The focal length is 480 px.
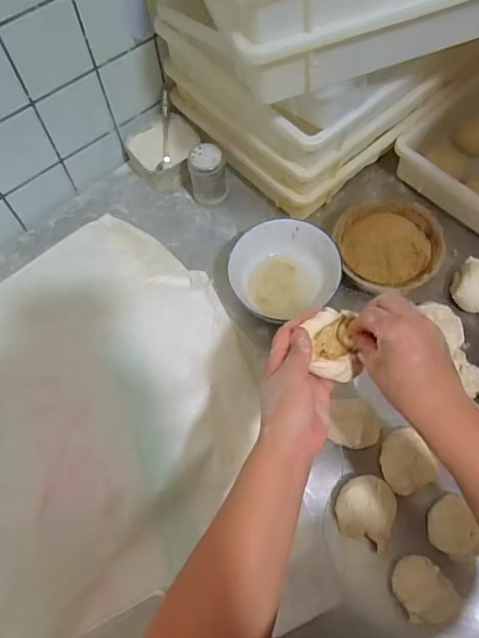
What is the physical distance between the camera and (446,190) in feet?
2.228

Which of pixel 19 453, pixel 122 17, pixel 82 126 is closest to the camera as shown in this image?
pixel 19 453

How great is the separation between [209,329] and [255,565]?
340 millimetres

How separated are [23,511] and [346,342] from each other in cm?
40.2

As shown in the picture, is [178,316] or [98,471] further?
[178,316]

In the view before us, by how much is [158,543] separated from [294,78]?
51.2 centimetres

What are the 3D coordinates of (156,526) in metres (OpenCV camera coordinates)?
(-0.094, 0.235, 0.542)

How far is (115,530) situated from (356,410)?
0.309 metres

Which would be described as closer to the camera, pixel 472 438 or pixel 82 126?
pixel 472 438

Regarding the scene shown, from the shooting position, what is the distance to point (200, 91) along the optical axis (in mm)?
683

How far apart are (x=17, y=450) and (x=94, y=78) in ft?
1.658

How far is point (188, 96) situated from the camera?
0.723 metres

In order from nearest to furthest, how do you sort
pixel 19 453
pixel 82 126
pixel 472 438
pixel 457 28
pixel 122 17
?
pixel 472 438 → pixel 457 28 → pixel 19 453 → pixel 122 17 → pixel 82 126

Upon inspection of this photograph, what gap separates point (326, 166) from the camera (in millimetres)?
621

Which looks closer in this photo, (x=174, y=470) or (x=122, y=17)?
(x=174, y=470)

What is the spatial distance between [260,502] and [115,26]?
2.021 ft

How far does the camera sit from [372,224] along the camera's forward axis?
668 millimetres

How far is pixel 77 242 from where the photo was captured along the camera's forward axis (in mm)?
724

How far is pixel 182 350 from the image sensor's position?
2.046 feet

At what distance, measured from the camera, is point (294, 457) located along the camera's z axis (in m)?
0.383

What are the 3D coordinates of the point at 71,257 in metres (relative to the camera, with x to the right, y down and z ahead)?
(-0.250, -0.092, 0.714)

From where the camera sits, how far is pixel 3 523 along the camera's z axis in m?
0.535

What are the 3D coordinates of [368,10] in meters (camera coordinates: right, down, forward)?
(0.117, -0.280, 0.433)
